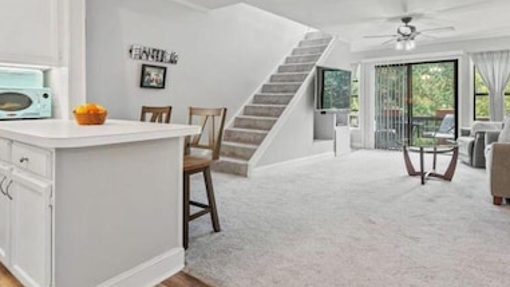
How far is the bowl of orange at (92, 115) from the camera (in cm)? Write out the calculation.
Edge pixels: (72, 113), (107, 113)
Physical span ~ 21.5 cm
Span in the image = 107 - 72 = 35 px
Focal length ~ 330 px
Distance = focal length * physical span / span in the image = 330 * 21.5 / 35 = 202.7 cm
